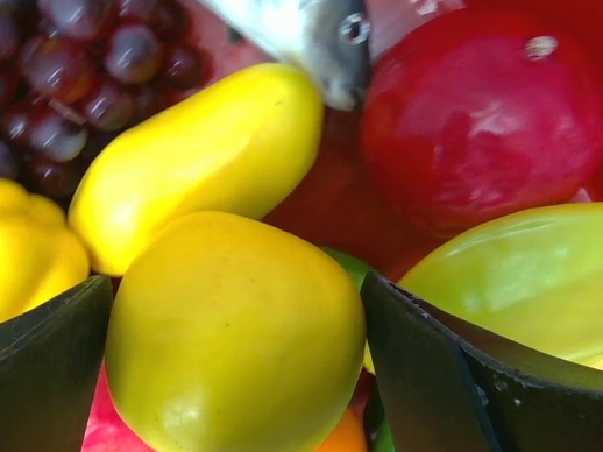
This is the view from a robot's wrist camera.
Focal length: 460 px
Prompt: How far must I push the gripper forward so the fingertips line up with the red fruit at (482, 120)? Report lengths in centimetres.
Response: Around 2.3 centimetres.

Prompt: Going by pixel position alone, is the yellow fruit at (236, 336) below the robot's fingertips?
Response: Yes.

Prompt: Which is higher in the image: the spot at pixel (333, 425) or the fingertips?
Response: The fingertips.

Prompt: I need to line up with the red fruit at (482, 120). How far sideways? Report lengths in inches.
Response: 2.7 inches right.

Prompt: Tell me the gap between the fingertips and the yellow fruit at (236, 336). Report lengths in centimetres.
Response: Around 4.3 centimetres.

